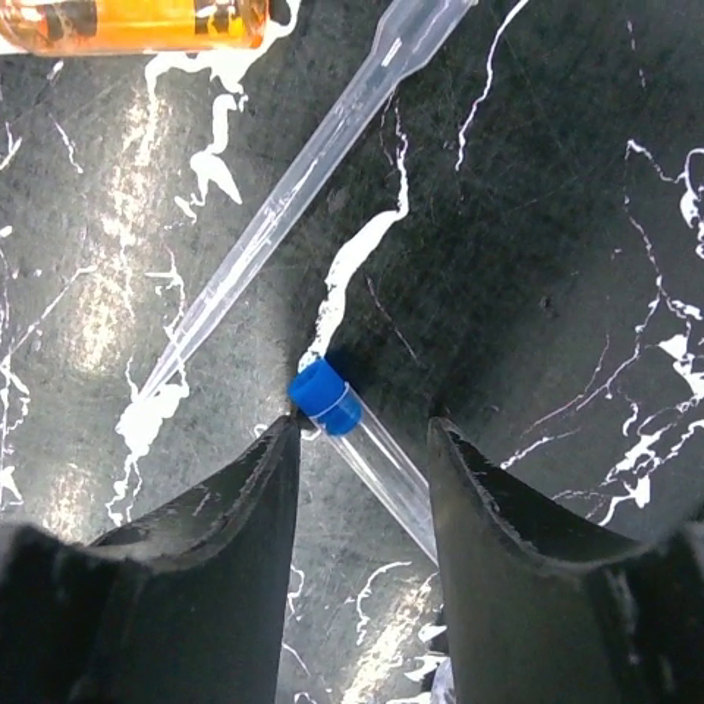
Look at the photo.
[request] Suppose the amber vial gets towed away from the blue-capped tube. Which side of the amber vial is at the front, right or left?
[reply] left
[request] Tearing strips off a print of this image starting at its top, which of the blue-capped tube or the amber vial is torn away first?
[reply] the amber vial
[request] The plastic pipette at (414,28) is not as close as the amber vial to which side edge of the photo, left or right?
[reply] left
[request] If objects were handed over in order from the top of the image to the bottom, which of the blue-capped tube or the plastic pipette would be handed over first?
[reply] the plastic pipette
